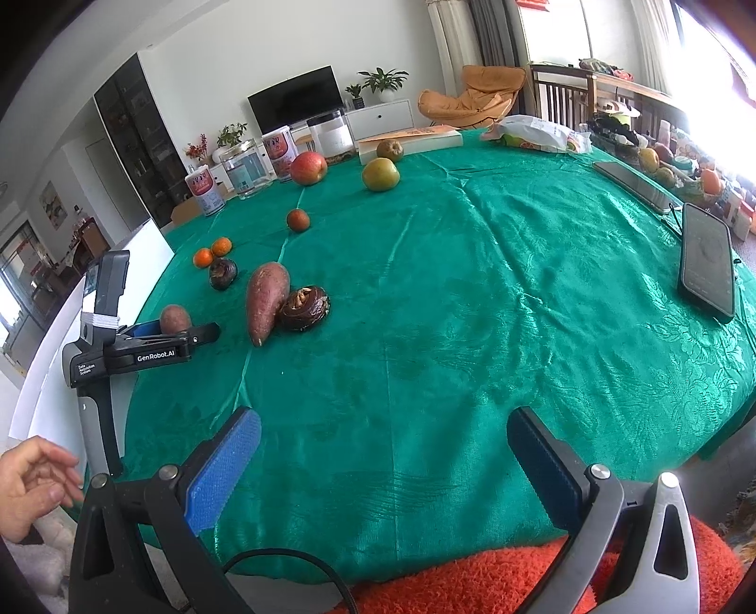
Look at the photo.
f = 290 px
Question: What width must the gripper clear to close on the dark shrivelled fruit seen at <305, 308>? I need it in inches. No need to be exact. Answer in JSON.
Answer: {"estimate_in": 2}

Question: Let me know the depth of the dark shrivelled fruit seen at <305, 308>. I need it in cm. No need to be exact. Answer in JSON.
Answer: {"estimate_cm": 23}

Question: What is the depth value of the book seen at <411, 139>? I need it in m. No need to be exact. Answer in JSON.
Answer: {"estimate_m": 0.48}

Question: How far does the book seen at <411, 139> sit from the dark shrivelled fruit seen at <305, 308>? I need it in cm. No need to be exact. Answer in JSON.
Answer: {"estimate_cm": 44}

